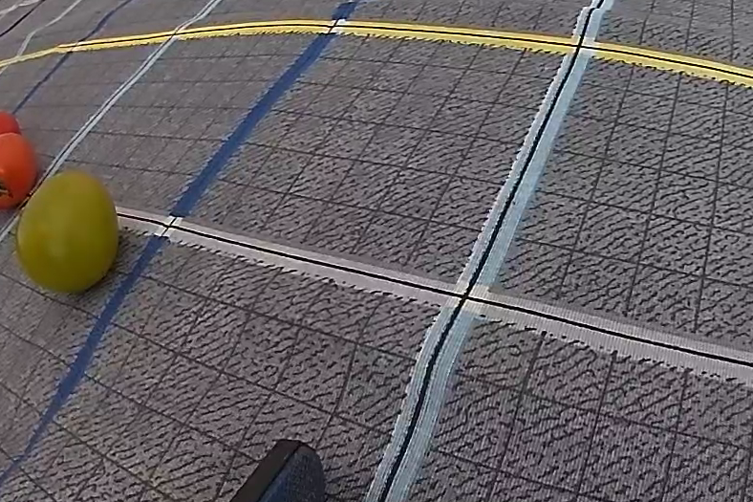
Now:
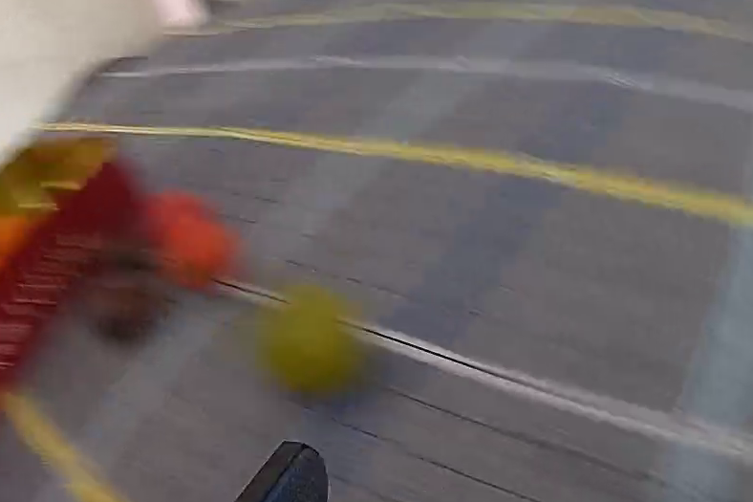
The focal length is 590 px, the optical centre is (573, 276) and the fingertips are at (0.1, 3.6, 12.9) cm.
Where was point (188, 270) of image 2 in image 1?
out of view
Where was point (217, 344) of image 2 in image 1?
[4, 258]
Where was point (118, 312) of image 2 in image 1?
out of view
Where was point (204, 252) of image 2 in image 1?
[4, 168]
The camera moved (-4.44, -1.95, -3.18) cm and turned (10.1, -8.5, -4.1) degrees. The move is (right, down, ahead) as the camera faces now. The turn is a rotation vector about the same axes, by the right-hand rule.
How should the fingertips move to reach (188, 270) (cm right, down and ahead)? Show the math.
Match in image 1: out of view, so can't triangulate
Depth ≈ 21.6 cm
Right of the camera ≈ -16.6 cm
Down from the camera ≈ -0.3 cm
Offset = (right, down, depth) - fingertips = (-16.6, -0.3, 21.6) - (0.1, 3.6, 12.9) = (-16.7, -3.9, 8.7) cm
Between the fingers? no
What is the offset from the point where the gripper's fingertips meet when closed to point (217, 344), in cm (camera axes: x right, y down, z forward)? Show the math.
Match in image 1: (4, 258)
Lens distortion: too large to triangulate
Depth ≈ 20.7 cm
Right of the camera ≈ -14.5 cm
Down from the camera ≈ 2.8 cm
Offset = (right, down, depth) - fingertips = (-14.5, 2.8, 20.7) - (0.1, 3.6, 12.9) = (-14.6, -0.8, 7.8) cm
Between the fingers? no
